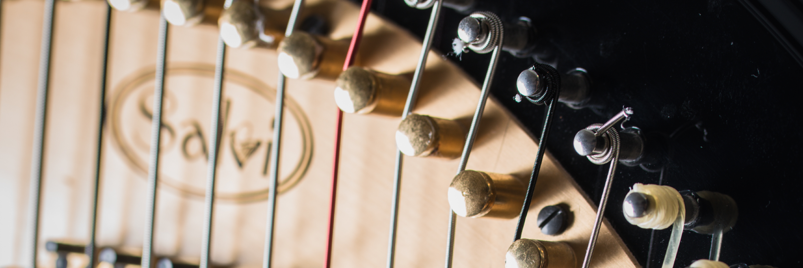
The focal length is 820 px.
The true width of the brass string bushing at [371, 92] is 10 mm.
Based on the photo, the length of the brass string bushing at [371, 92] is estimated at 17 mm.
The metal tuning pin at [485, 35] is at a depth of 178 mm.
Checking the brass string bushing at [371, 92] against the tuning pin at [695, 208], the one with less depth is the tuning pin.
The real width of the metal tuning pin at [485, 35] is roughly 7 mm.
